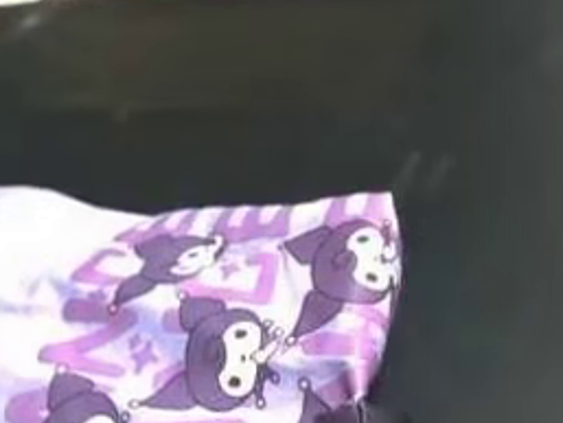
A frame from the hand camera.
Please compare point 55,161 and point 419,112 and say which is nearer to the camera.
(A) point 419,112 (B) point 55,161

A

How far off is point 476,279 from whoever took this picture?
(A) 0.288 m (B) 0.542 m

A

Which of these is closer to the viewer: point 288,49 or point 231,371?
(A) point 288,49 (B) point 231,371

B

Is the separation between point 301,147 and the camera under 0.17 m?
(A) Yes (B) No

B

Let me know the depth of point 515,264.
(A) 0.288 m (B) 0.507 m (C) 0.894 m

A

